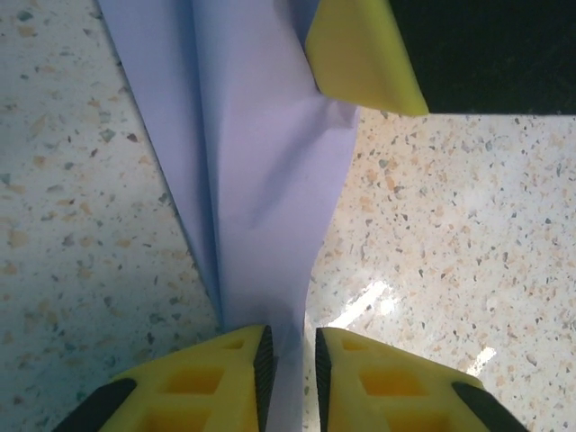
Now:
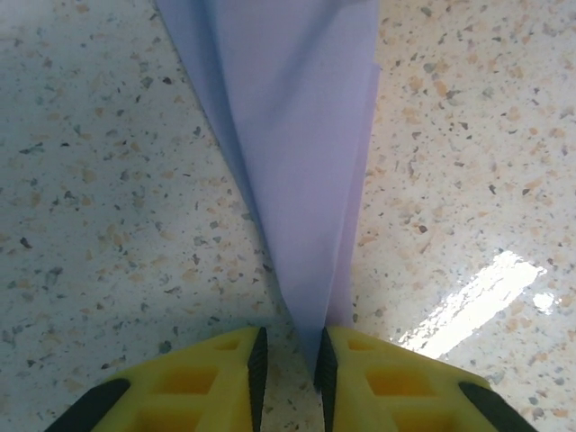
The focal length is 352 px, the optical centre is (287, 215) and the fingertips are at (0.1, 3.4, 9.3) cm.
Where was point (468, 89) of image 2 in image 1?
[410, 186]
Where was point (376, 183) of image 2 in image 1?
[334, 263]
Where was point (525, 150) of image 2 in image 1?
[444, 242]
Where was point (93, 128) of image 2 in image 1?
[29, 180]
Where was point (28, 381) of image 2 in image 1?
out of view
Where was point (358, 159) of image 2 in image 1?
[320, 241]
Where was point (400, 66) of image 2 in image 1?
[360, 158]
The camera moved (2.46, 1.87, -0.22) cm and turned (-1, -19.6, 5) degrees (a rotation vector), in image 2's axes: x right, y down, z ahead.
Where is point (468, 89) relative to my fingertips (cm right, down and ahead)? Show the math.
In image 1: (410, 186)
Lens distortion: small
With the camera's turn undone = (410, 186) rotated by (1, 19.6, -5) degrees = (567, 154)
Disparity in x = 567 - 468 = 99 px
Pixels from centre = 567 - 287 = 280 px
Depth = (focal length * move right - pixels from centre * move ahead) / disparity = (352 * 2.46 - 280 * (-0.22)) / 99 = (865.92 - (-61.6)) / 99 = 927.52 / 99 = 9.4 cm
Right of the camera = (x - centre x) * depth / focal length = (468 - 287) * 9.4 / 352 = 4.8 cm
Down from the camera = (y - centre y) * depth / focal length = (89 - 215) * 9.4 / 352 = -3.4 cm
Offset = (right, down, depth) - fingertips = (4.8, -3.4, 9.4) - (0.1, 3.4, 9.3) = (4.7, -6.8, 0.1) cm
Would closing now pinch that exact spot? no
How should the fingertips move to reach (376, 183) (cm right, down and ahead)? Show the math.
In image 1: (334, 263)
Lens distortion: small
With the camera's turn undone = (334, 263) rotated by (1, 19.6, -5) degrees = (472, 251)
Disparity in x = 472 - 376 = 96 px
Pixels from centre = 472 - 287 = 185 px
Depth = (focal length * move right - pixels from centre * move ahead) / disparity = (352 * 2.46 - 185 * (-0.22)) / 96 = (865.92 - (-40.7)) / 96 = 906.62 / 96 = 9.4 cm
Right of the camera = (x - centre x) * depth / focal length = (376 - 287) * 9.4 / 352 = 2.4 cm
Down from the camera = (y - centre y) * depth / focal length = (183 - 215) * 9.4 / 352 = -0.9 cm
Offset = (right, down, depth) - fingertips = (2.4, -0.9, 9.4) - (0.1, 3.4, 9.3) = (2.3, -4.3, 0.1) cm
Would closing now pinch that exact spot? no
